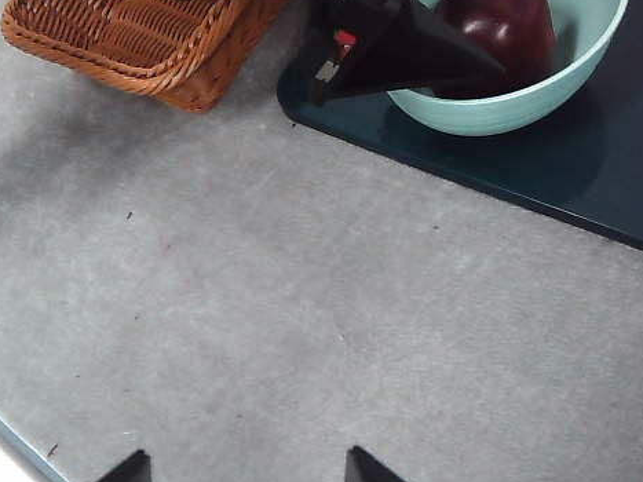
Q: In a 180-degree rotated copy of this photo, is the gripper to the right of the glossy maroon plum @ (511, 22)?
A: yes
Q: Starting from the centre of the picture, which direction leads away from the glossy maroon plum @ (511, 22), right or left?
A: left
